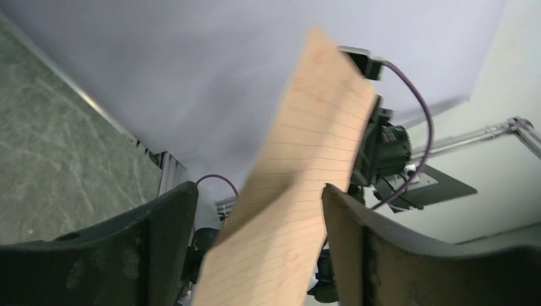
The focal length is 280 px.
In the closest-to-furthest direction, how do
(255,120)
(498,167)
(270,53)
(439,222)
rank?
(270,53) < (255,120) < (498,167) < (439,222)

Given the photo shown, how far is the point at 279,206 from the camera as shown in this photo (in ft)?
0.48

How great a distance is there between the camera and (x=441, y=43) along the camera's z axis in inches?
25.42

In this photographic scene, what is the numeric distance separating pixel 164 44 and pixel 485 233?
2.83 metres

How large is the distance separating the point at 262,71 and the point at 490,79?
71.7 centimetres

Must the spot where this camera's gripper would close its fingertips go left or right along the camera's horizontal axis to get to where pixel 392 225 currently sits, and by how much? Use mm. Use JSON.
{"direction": "right", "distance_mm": 45}

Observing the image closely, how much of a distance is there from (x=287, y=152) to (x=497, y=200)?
7.330 feet

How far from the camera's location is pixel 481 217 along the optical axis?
1.97m

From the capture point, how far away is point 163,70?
0.55 meters

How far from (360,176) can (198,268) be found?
0.36 meters

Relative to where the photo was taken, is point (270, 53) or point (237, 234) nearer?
point (237, 234)

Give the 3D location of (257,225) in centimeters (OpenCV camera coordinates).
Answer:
(-0.6, 3.5, 13.8)

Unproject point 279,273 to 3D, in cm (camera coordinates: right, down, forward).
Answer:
(0.6, 7.6, 17.7)

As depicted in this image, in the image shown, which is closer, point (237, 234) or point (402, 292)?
point (402, 292)

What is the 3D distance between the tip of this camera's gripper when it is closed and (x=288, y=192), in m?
0.02

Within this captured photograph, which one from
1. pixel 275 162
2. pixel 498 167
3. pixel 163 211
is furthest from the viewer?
pixel 498 167

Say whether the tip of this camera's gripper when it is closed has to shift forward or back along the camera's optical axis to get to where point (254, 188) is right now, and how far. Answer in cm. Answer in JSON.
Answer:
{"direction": "back", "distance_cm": 2.5}

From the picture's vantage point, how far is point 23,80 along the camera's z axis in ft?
1.33

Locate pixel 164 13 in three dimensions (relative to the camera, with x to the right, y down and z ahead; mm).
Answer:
(-182, -245, 474)

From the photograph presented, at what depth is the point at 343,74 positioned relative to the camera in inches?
5.86

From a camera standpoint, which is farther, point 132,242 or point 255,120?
point 255,120

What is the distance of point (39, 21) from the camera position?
1.494ft

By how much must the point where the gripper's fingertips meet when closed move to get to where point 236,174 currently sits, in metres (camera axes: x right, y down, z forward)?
(-0.095, 0.044, 0.685)

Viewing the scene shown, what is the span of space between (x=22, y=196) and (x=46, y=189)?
0.111 ft

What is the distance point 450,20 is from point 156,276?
75.5 cm

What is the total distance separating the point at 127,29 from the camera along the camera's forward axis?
484 millimetres

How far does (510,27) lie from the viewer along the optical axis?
0.68m
